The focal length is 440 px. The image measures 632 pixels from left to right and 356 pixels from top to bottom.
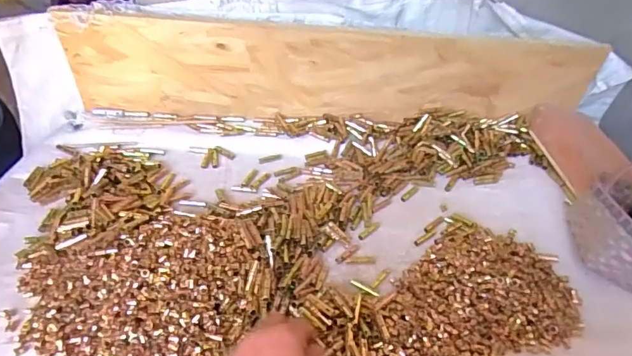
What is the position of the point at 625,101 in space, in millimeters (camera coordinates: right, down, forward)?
(582, -144, 837)

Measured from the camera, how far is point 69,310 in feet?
1.707

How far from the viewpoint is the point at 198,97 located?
2.642 ft

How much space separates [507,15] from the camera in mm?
706

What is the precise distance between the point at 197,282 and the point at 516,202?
1.692 ft

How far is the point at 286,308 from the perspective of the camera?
1.735ft

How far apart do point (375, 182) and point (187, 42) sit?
382 millimetres

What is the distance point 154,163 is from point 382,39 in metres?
0.427

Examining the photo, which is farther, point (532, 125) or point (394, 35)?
point (532, 125)

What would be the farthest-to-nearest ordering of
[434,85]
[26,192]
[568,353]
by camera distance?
1. [434,85]
2. [26,192]
3. [568,353]

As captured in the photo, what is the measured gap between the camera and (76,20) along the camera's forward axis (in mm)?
685

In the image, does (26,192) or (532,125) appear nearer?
(26,192)

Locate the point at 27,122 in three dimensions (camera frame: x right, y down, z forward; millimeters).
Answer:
(-534, -103, 823)

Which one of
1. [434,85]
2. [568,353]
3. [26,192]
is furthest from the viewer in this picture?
[434,85]

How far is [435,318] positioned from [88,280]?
1.397ft

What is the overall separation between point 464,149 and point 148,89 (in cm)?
57.7

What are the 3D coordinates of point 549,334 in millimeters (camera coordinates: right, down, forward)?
(283, 190, 538)

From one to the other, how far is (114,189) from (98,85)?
229mm

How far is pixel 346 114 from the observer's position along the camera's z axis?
2.721ft

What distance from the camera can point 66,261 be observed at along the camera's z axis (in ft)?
1.906

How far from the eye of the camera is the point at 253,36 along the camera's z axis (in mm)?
719

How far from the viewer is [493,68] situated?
2.506ft

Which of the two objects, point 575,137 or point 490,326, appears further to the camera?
point 575,137
